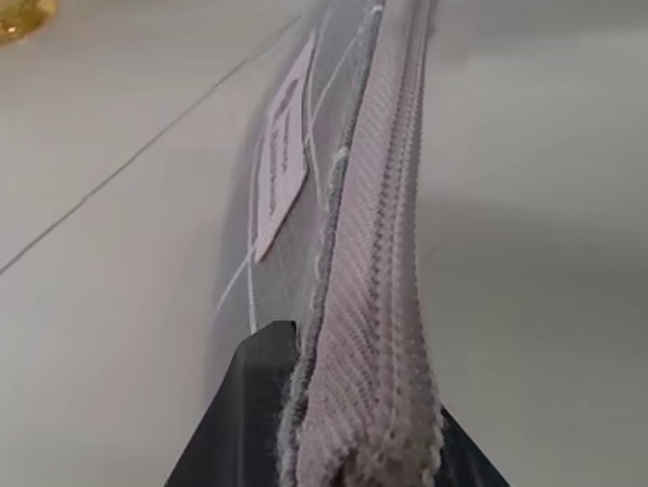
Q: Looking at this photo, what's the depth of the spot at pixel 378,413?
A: 0.060m
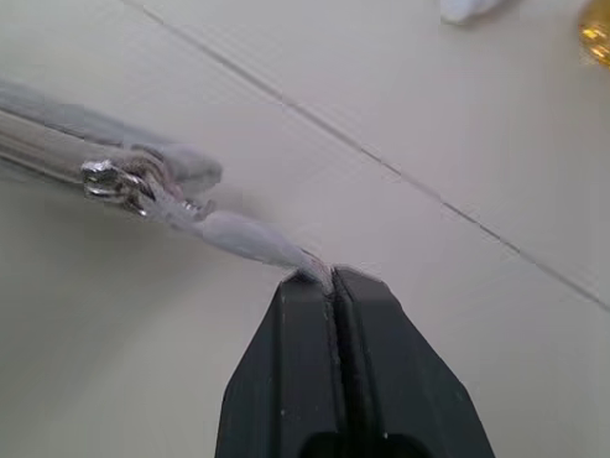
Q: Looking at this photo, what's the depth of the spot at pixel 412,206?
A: 0.282m
